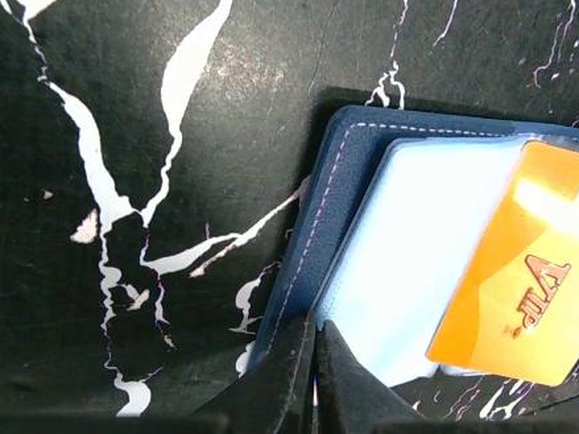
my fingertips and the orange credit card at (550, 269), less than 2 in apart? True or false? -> False
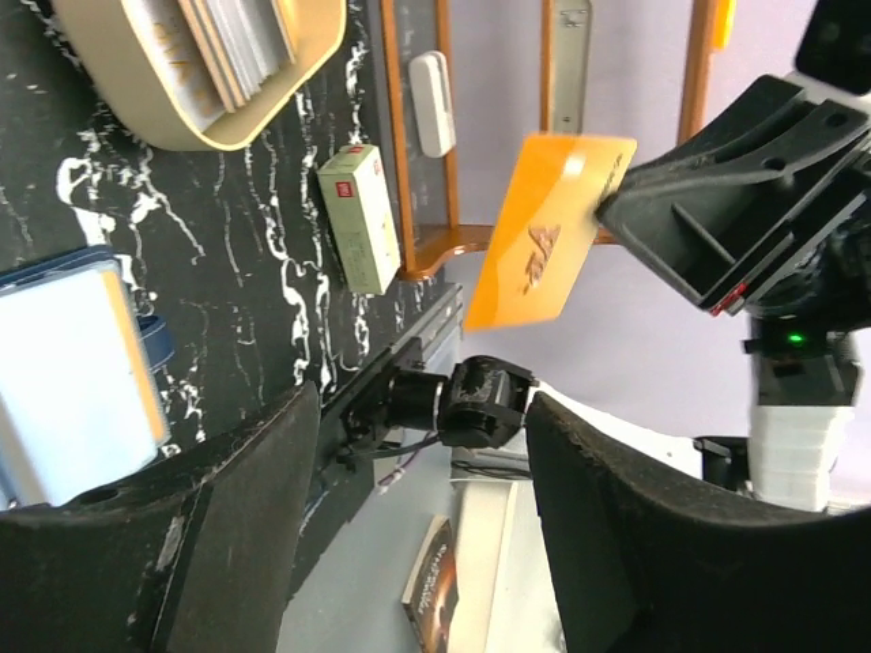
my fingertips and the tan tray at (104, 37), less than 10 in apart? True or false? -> True
